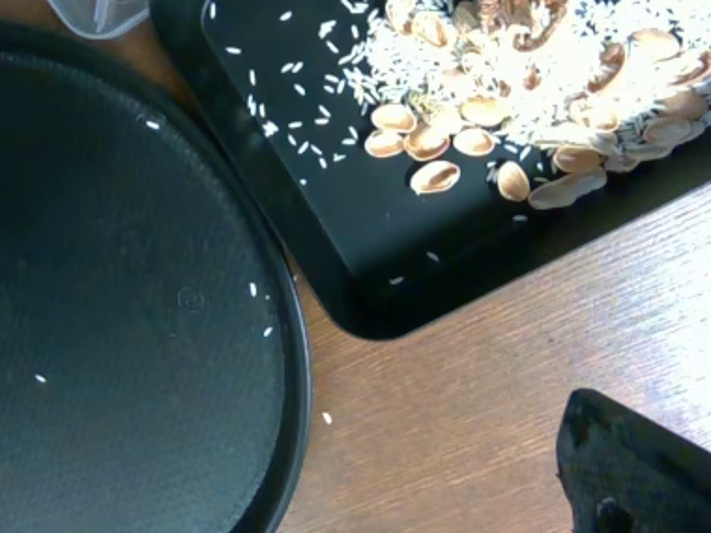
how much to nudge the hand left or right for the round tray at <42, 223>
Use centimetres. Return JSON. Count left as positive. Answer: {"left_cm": 12.4}
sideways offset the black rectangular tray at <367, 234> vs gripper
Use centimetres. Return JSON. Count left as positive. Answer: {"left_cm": -4.7}
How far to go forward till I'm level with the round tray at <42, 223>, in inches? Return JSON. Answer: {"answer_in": 8.7}
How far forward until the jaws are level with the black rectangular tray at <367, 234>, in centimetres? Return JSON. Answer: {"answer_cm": 18.8}
